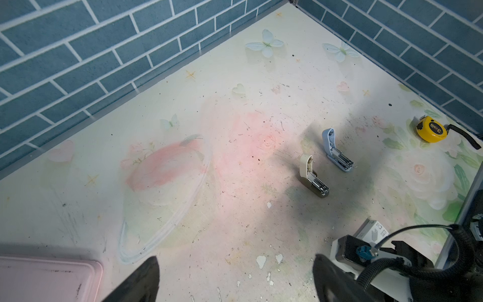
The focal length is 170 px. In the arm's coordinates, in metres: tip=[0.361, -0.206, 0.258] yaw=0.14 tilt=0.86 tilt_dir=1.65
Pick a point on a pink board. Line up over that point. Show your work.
Pink board: at (47, 277)
Where the gripper would land: (224, 246)
Offset right in the picture ≈ -0.281 m
Offset up in the picture ≈ -0.039 m
Picture right, in the arm's axes = (cos(yaw), sin(yaw)) = (cos(0.14), sin(0.14)) = (0.990, 0.140)
Picture up, in the arm's axes = (-sin(yaw), cos(yaw)) = (-0.140, 0.990)
Move = offset right * picture right + offset up * picture up = -0.281 * (0.990, 0.140) + (-0.039) * (-0.140, 0.990) = (-0.273, -0.078) m
Goal = tip + move = (0.361, -0.206) + (-0.273, -0.078) = (0.088, -0.284) m
Length of the move = sqrt((-0.273)^2 + (-0.078)^2) = 0.284 m
Lined up before moving (within 0.02 m)? 0.284 >= 0.02, so no
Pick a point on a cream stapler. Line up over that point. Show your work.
Cream stapler: at (312, 175)
Where the gripper would land: (224, 246)
Offset right in the picture ≈ 0.187 m
Offset up in the picture ≈ 0.130 m
Picture right, in the arm's axes = (cos(yaw), sin(yaw)) = (cos(0.14), sin(0.14)) = (0.990, 0.140)
Picture up, in the arm's axes = (-sin(yaw), cos(yaw)) = (-0.140, 0.990)
Move = offset right * picture right + offset up * picture up = 0.187 * (0.990, 0.140) + 0.130 * (-0.140, 0.990) = (0.167, 0.155) m
Goal = tip + move = (0.361, -0.206) + (0.167, 0.155) = (0.528, -0.051) m
Length of the move = sqrt(0.167^2 + 0.155^2) = 0.228 m
Lined up before moving (within 0.02 m)? 0.228 >= 0.02, so no
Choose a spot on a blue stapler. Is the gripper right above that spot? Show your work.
Blue stapler: at (336, 151)
Where the gripper would land: (224, 246)
Offset right in the picture ≈ 0.254 m
Offset up in the picture ≈ 0.184 m
Picture right, in the arm's axes = (cos(yaw), sin(yaw)) = (cos(0.14), sin(0.14)) = (0.990, 0.140)
Picture up, in the arm's axes = (-sin(yaw), cos(yaw)) = (-0.140, 0.990)
Move = offset right * picture right + offset up * picture up = 0.254 * (0.990, 0.140) + 0.184 * (-0.140, 0.990) = (0.226, 0.218) m
Goal = tip + move = (0.361, -0.206) + (0.226, 0.218) = (0.587, 0.012) m
Length of the move = sqrt(0.226^2 + 0.218^2) = 0.314 m
Lined up (within 0.02 m)? 0.314 >= 0.02, so no
